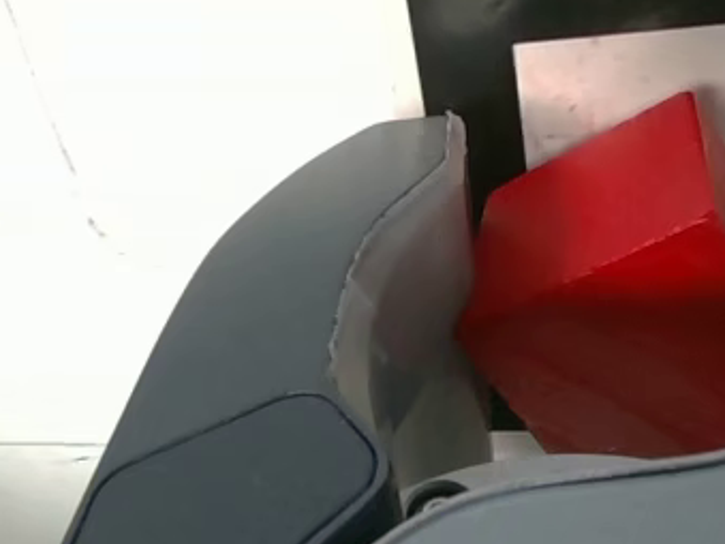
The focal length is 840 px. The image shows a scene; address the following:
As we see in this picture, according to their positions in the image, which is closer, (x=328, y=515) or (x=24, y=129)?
(x=328, y=515)

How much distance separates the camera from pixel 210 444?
0.076 m

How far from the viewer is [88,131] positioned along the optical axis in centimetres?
17.7

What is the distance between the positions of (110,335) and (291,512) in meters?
0.145

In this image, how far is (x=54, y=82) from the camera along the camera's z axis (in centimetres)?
17.3

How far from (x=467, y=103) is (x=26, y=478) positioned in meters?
0.161

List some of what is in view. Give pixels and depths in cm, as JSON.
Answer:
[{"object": "small solid red cube", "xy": [636, 300], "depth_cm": 11.1}]

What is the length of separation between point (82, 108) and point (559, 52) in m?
0.097

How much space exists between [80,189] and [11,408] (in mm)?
71

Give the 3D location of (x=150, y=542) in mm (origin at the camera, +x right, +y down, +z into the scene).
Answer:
(-16, 21, 70)

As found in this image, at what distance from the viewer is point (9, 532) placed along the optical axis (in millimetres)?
251

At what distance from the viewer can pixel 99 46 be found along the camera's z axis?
0.167 meters

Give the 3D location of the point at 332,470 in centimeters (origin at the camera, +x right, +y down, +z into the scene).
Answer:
(-0.2, 1.6, 7.1)

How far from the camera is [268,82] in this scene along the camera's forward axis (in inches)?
6.35

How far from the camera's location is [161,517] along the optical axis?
0.235ft

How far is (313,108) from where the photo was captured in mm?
162

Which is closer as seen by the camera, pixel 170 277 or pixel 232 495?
pixel 232 495
